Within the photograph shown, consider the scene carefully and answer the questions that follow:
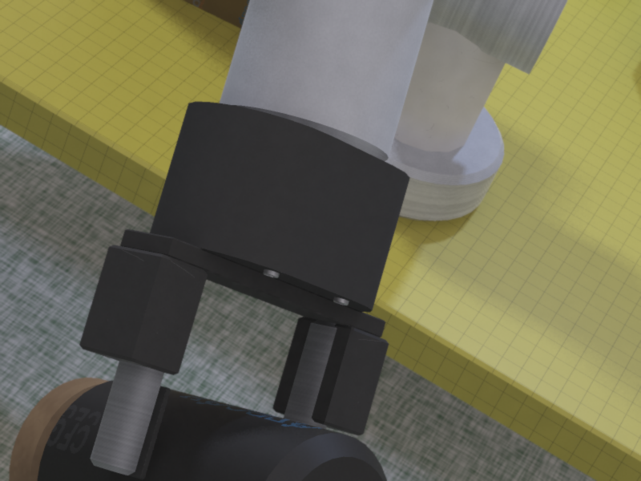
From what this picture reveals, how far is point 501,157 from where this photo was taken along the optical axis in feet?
3.989

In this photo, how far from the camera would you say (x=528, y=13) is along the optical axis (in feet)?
3.644

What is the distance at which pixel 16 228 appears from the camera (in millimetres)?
2255

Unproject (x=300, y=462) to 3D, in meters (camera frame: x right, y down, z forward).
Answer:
(-0.006, 0.065, 0.617)

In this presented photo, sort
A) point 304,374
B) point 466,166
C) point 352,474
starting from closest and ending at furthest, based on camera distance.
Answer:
point 352,474 < point 304,374 < point 466,166

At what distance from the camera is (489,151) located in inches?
47.63

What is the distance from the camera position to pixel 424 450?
87.28 inches

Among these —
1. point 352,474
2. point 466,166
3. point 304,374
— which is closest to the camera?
point 352,474

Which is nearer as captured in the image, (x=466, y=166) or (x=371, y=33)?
(x=371, y=33)

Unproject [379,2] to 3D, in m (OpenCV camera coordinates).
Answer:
(0.019, -0.075, 0.662)

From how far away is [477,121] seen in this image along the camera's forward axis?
4.035 feet

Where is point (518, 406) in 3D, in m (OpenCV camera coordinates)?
(0.106, 0.088, 1.123)

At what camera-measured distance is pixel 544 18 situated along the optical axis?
1.110 m

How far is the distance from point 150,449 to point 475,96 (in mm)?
566

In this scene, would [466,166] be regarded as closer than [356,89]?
No

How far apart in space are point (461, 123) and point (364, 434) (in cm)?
105.5

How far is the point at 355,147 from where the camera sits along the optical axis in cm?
66.4

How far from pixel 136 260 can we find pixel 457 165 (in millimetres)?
569

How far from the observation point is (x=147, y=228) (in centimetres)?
233.3

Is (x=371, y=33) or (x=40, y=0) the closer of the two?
(x=371, y=33)

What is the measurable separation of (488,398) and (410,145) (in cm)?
15.5

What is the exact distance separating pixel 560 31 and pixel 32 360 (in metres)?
0.871
